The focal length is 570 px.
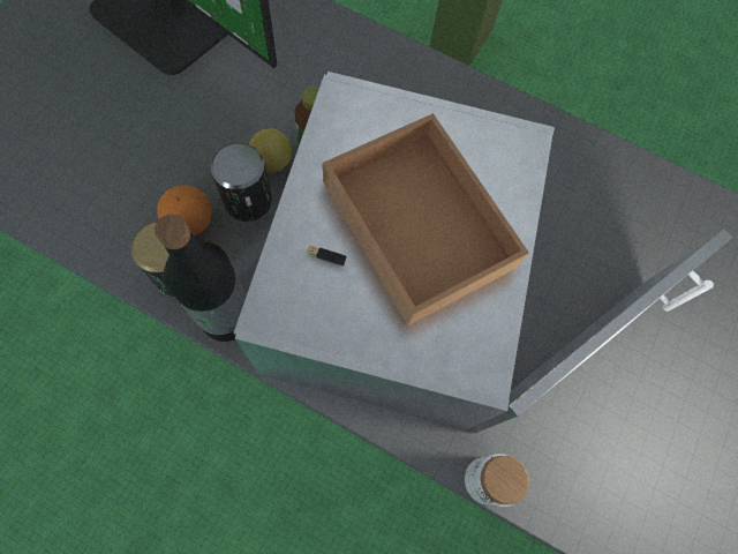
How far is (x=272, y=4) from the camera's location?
104.0 cm

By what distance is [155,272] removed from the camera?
74.3 centimetres

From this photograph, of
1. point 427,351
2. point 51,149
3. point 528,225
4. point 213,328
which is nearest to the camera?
point 427,351

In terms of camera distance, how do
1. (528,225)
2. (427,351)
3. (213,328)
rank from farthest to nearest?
(213,328) > (528,225) > (427,351)

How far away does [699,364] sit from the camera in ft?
2.784

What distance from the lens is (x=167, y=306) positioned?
0.835 metres

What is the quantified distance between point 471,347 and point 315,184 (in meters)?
0.264

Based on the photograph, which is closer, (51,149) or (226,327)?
(226,327)

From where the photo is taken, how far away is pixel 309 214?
67.0cm

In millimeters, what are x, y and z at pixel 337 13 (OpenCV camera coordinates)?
(-58, -479, 1041)

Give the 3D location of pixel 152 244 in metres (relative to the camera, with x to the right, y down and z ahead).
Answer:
(-0.283, -0.043, 0.750)

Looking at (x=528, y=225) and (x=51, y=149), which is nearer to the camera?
(x=528, y=225)

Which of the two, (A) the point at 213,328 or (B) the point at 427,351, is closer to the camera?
(B) the point at 427,351

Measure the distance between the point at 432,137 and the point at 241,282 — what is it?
358 millimetres

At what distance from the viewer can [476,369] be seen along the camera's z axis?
2.025 feet

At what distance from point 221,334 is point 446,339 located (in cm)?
32.5

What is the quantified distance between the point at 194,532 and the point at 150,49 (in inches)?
48.76

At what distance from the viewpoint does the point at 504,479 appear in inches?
26.91

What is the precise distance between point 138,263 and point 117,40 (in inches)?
19.13

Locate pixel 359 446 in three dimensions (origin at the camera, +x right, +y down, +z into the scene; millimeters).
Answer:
(-29, 491, 1666)

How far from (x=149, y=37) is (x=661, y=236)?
0.918 m

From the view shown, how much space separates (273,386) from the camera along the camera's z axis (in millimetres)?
805

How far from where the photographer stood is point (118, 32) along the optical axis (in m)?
0.987
